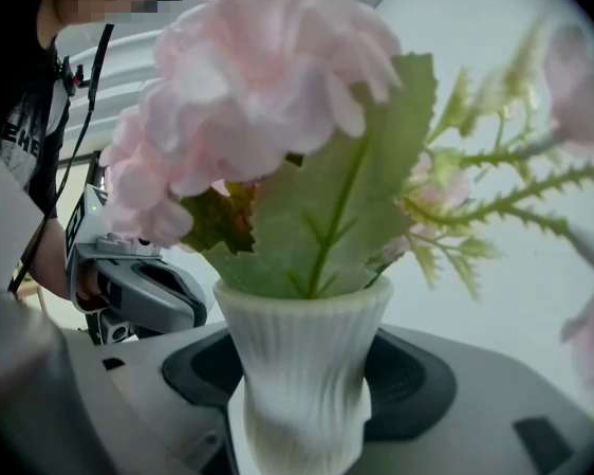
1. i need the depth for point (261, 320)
5.1 centimeters
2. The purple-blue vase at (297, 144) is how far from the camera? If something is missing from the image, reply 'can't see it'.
can't see it
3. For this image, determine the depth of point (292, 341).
5.1 centimeters
